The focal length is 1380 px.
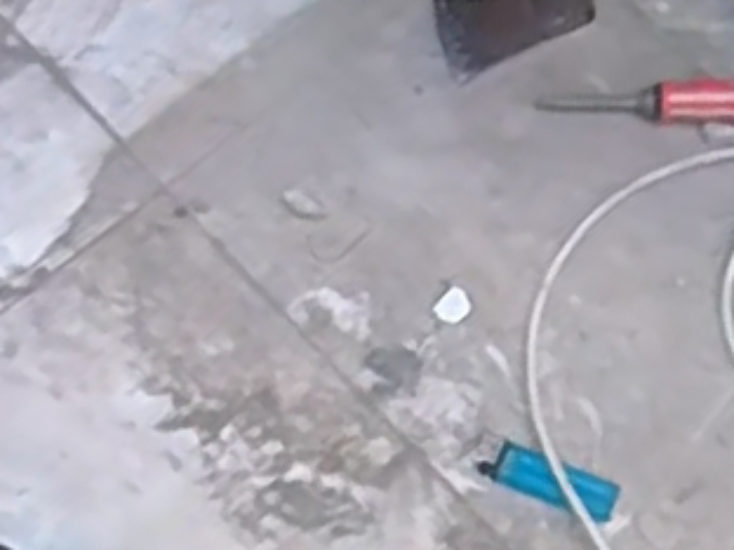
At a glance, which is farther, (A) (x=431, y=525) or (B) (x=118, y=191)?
(B) (x=118, y=191)

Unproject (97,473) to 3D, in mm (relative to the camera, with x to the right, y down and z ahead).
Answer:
(-150, 111, 772)

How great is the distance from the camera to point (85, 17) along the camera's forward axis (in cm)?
90.4

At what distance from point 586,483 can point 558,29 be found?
29.8cm

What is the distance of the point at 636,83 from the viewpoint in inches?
34.52

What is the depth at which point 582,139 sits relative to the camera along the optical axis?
2.798 feet

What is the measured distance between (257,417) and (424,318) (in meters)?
0.113

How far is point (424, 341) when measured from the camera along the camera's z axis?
802 mm

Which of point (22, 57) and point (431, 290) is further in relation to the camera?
point (22, 57)

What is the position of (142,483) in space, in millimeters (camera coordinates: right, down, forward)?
(-125, 116, 770)

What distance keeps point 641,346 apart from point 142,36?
37.6cm

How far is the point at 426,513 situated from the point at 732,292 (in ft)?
0.725

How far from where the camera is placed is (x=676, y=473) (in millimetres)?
763

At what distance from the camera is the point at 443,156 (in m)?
0.858

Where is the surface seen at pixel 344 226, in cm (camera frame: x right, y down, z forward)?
(-1.3, -2.9, 83.9)

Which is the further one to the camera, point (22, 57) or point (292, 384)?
point (22, 57)

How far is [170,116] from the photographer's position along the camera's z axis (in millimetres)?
879

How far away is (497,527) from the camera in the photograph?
0.752m

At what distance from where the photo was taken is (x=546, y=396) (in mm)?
783

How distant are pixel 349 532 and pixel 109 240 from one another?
23.3cm

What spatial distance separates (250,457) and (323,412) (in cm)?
4.9
